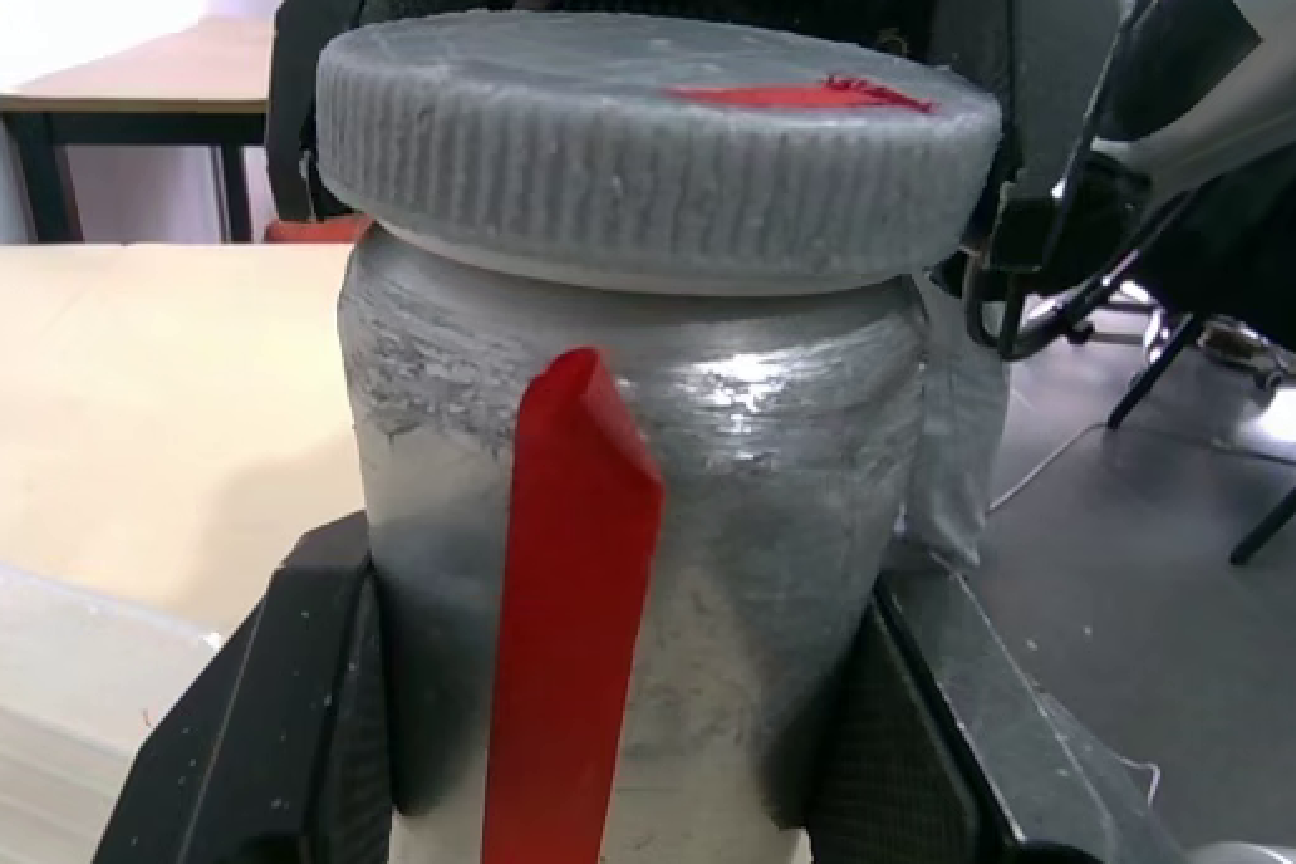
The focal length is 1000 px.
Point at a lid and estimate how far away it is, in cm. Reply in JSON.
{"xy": [596, 149], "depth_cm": 5.6}
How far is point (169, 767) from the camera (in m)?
0.064
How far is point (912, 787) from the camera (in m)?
0.066
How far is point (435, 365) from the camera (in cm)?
6.7
